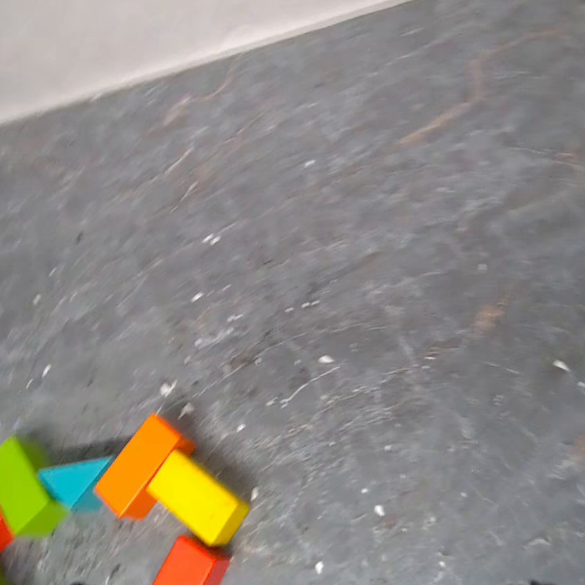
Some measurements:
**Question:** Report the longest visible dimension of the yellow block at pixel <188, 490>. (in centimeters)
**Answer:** approx. 6.4 cm

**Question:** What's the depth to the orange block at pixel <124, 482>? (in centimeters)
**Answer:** approx. 30.9 cm

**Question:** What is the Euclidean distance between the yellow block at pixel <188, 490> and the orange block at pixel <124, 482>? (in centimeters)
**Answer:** approx. 4.6 cm

